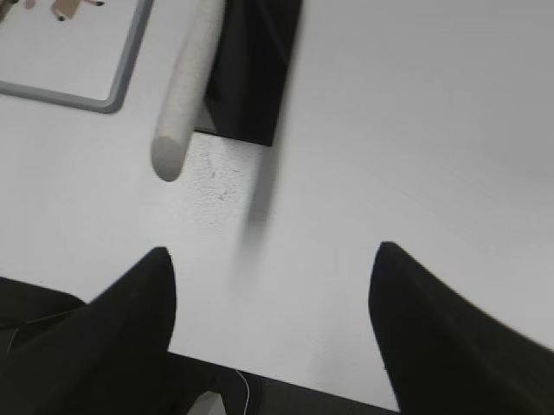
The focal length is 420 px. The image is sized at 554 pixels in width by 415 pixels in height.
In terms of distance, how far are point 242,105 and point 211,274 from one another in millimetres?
145

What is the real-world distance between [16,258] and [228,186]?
186 millimetres

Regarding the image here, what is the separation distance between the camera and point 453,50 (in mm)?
395

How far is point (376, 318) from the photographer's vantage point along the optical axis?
115 mm

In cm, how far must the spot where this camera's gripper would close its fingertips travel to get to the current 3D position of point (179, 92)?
14.1

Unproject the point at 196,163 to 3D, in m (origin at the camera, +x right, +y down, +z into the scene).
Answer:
(-0.072, -0.024, 0.375)

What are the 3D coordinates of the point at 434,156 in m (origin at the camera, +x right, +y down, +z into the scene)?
(0.136, -0.031, 0.372)

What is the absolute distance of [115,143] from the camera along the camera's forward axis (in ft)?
1.25

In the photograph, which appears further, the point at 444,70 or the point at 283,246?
the point at 444,70

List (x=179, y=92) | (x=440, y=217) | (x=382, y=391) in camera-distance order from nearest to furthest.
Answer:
(x=179, y=92) → (x=382, y=391) → (x=440, y=217)

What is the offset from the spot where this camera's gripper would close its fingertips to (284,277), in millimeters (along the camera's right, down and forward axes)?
(6, 46, 230)

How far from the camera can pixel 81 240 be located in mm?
361

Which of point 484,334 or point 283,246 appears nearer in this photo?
point 484,334

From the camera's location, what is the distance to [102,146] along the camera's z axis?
1.246 ft

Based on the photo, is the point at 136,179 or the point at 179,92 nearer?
the point at 179,92

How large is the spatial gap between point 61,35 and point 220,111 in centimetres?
19.1

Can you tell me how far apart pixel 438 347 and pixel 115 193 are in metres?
0.34

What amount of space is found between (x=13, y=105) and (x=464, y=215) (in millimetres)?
411

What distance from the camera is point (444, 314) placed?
83mm

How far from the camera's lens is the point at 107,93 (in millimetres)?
385

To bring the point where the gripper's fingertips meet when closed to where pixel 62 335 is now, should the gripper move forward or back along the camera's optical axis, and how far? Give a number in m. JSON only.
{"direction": "back", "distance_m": 0.045}

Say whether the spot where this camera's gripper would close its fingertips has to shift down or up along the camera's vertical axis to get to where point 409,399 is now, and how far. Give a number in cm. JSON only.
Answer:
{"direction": "down", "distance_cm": 2.1}

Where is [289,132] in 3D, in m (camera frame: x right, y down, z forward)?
(0.010, -0.053, 0.380)

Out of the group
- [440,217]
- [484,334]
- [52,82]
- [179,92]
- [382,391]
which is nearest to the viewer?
[484,334]

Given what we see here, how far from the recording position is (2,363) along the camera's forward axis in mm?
68

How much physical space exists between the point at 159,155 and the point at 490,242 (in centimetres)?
27.8

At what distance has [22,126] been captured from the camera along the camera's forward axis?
385 millimetres
